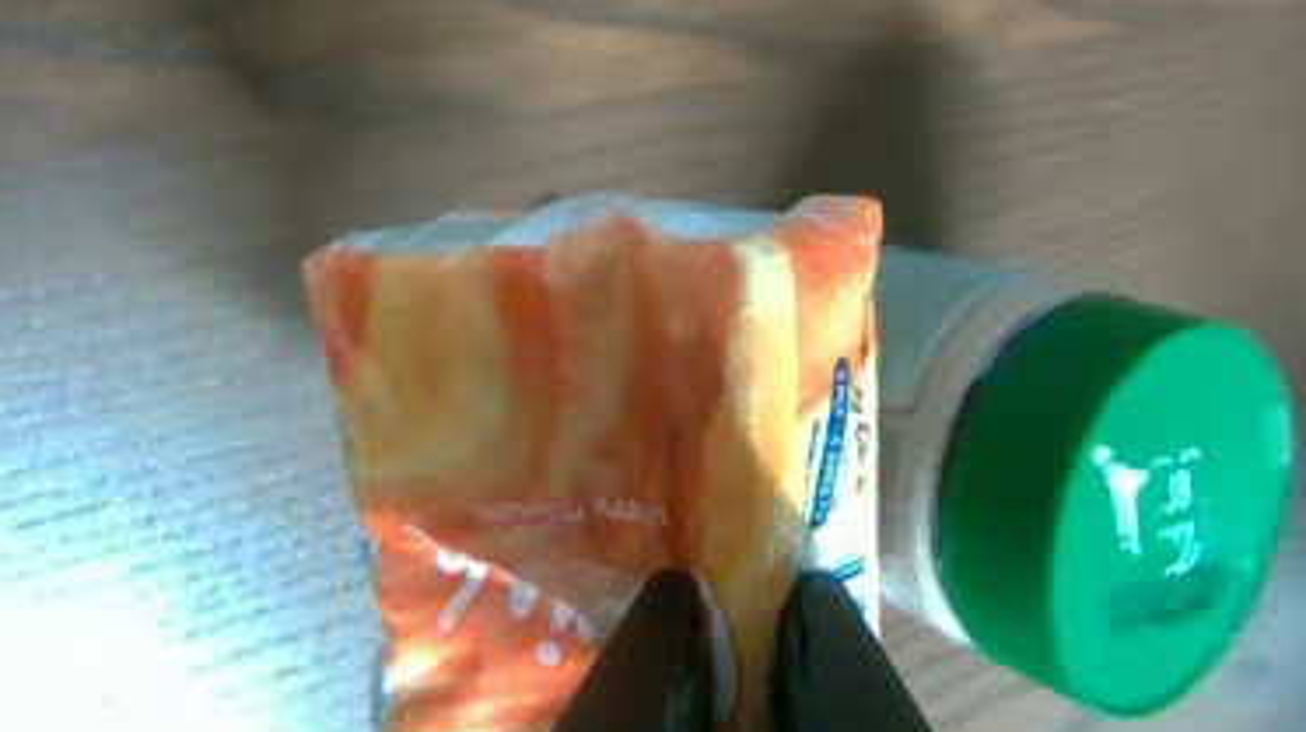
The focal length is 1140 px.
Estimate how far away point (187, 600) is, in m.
0.176
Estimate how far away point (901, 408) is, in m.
0.189
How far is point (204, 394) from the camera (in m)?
0.173
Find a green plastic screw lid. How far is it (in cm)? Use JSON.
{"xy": [1118, 460], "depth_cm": 16.8}
